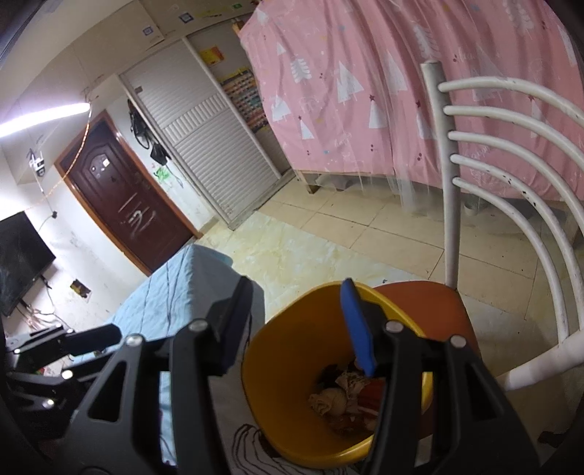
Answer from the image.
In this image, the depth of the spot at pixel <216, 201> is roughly two hundred five centimetres.
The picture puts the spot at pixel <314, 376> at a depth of thirty-six centimetres.
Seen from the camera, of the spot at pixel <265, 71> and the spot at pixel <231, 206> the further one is the spot at pixel <231, 206>.
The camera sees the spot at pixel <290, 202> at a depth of two hundred three centimetres.
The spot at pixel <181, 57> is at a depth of one hundred forty-six centimetres.
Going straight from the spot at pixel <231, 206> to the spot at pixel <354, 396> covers two hundred six centimetres.
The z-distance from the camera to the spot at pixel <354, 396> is thirty centimetres.
